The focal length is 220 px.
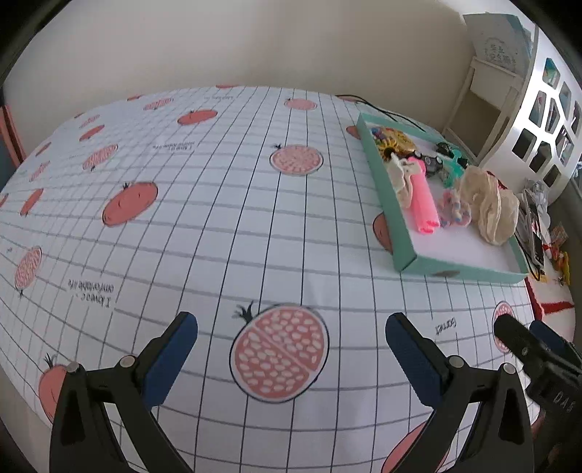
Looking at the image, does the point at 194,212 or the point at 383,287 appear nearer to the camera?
the point at 383,287

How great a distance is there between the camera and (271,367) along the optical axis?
0.432 ft

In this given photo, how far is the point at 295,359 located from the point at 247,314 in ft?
0.148

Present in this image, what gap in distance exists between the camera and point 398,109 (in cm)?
51.0

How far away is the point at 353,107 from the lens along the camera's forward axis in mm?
414

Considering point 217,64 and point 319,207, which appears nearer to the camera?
point 319,207

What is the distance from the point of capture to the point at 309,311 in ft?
0.513

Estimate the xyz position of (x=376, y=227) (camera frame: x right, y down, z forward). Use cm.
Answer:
(8.6, -2.3, 21.0)

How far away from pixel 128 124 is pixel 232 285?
42.5 cm

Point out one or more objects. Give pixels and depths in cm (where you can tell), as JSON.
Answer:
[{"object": "teal tray", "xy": [386, 197], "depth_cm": 21.8}, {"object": "pink roller", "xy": [424, 198], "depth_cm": 20.9}, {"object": "pastel braided hair tie", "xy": [453, 209]}]

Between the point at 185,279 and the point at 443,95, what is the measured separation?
768mm

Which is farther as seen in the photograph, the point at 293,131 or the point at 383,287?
the point at 293,131

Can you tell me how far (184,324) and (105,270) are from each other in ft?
0.423

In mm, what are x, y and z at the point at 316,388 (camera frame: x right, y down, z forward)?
(17, 90, 127)

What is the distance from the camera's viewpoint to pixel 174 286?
0.505ft

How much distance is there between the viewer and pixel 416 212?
21.1 centimetres

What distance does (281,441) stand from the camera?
0.103 metres

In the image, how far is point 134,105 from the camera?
372 millimetres
